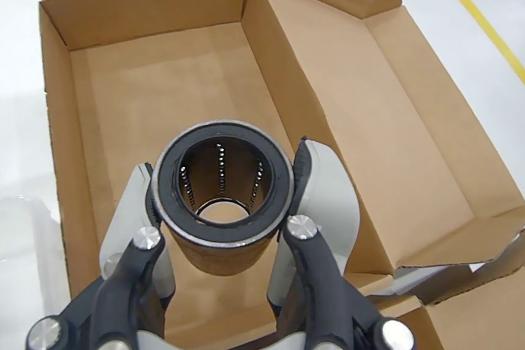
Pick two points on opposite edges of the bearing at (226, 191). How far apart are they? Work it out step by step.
True size ≈ 5.0 cm
Endpoints: (171, 231), (283, 152)
Size in the image = sqrt((283 - 171)^2 + (231 - 152)^2) = 137 px
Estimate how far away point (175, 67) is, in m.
0.318
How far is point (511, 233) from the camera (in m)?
0.220
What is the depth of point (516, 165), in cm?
107.3
